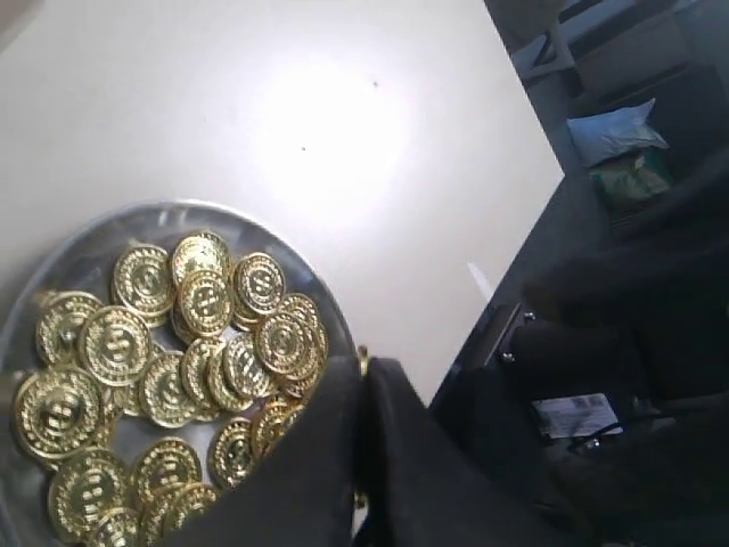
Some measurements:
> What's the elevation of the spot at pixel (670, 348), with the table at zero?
Approximately 15 cm
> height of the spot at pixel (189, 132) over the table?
Approximately 0 cm
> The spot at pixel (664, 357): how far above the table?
Approximately 14 cm
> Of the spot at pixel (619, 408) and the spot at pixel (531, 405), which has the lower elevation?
The spot at pixel (531, 405)
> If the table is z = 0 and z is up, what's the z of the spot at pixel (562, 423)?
Approximately 4 cm
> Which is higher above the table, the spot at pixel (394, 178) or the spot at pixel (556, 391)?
The spot at pixel (556, 391)
